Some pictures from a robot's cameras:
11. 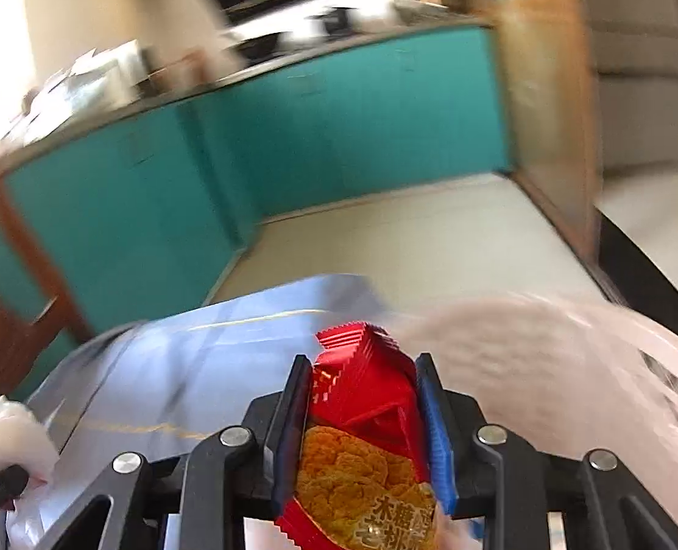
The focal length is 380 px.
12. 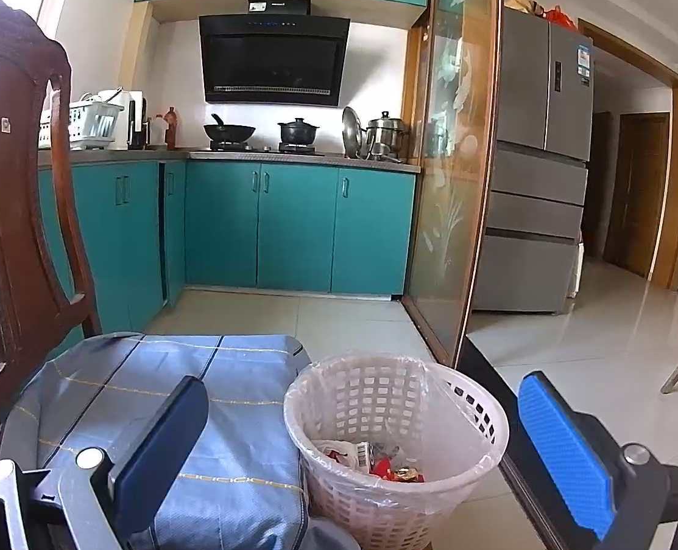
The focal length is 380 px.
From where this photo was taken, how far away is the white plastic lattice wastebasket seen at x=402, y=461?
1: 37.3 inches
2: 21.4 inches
2
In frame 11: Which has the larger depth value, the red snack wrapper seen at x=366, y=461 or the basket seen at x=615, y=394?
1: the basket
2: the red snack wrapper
1
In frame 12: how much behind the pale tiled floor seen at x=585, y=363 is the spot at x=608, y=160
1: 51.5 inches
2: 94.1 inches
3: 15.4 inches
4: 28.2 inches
2
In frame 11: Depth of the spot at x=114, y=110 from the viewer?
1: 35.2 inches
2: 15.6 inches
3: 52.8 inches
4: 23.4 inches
1
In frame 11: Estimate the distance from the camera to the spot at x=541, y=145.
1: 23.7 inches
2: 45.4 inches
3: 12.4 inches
2
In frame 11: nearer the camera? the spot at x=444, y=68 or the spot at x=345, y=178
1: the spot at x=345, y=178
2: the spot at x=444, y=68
2
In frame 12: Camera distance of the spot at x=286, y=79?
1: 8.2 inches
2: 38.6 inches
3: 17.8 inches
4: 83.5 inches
4
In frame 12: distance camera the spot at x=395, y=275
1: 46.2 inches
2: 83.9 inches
2
